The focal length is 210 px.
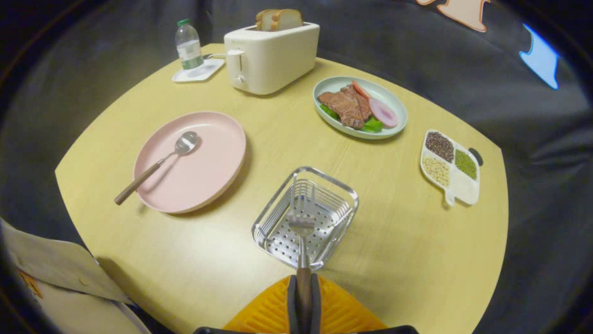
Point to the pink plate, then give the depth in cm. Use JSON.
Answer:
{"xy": [214, 162], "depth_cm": 33.8}

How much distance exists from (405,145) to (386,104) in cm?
12.7

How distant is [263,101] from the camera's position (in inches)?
17.22

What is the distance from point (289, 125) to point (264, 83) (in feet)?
0.394

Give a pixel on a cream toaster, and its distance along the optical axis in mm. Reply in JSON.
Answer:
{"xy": [271, 54], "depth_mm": 340}

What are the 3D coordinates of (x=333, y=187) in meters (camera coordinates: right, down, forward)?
(0.058, 0.036, 0.325)

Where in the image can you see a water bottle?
(188, 46)

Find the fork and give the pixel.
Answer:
[301,229]

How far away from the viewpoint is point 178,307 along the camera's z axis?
21.0cm

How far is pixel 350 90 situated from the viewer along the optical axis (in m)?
0.433

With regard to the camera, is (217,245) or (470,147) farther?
(470,147)

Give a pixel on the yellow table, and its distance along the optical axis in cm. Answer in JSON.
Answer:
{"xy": [405, 258], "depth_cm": 26.1}

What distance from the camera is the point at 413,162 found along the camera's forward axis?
360mm

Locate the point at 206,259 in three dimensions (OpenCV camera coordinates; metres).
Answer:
(-0.136, 0.149, 0.257)

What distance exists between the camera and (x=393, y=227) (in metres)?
0.290

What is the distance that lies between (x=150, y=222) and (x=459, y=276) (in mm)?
561

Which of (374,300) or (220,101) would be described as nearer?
(374,300)

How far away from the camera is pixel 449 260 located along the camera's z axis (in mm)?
253

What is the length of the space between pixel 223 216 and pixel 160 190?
134mm

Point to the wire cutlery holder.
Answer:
(278, 204)

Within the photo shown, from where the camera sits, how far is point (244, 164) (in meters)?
0.347

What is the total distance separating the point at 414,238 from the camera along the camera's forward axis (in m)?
0.279

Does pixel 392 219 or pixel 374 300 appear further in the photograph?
pixel 392 219
